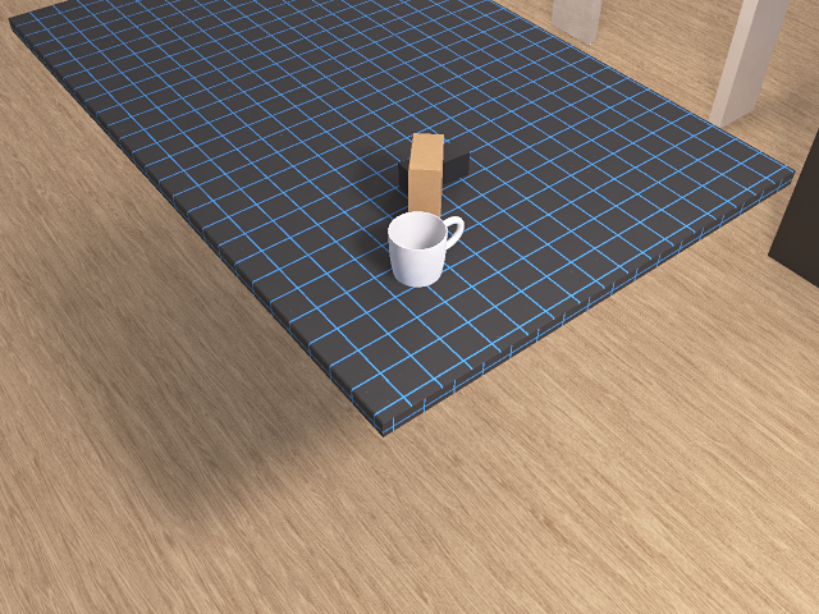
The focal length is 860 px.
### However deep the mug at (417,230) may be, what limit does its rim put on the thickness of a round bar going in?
About 3.0 inches.

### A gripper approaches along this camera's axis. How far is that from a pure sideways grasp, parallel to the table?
About 46°.

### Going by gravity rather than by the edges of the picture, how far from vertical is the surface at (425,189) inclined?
About 0°.

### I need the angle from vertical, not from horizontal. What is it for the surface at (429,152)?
About 90°.

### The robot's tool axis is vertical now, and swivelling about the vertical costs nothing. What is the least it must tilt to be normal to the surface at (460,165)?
About 90°.

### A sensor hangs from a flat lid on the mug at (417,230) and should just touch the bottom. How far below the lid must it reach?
About 2.7 inches.

